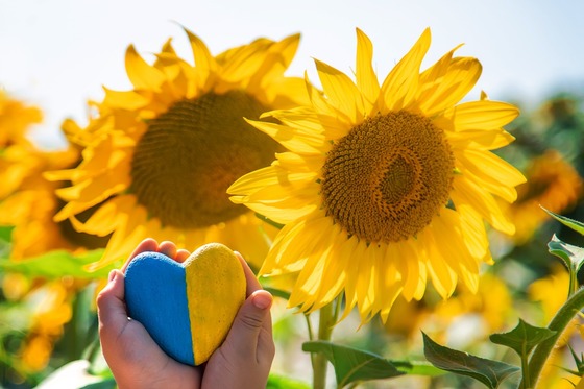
The depth offset of the brown sunflower center at (199,159) relative to the sunflower at (385,184) is 16.0 cm.
From the viewpoint of this photo, the painted stone heart is 84.9 cm away.
From the viewpoint of this photo, point (439,238) is 95.3 cm away.
The range from the camera to the yellow petal at (366,72) is 87.8 cm.
In the real scene, the sunflower at (385,184) and the yellow petal at (366,72) are separated by 9.8 cm, point to point.
By my estimate, point (379,296) is 93.4 cm from the camera.
The z-distance from the camera to point (151,72) is 103.1 cm.
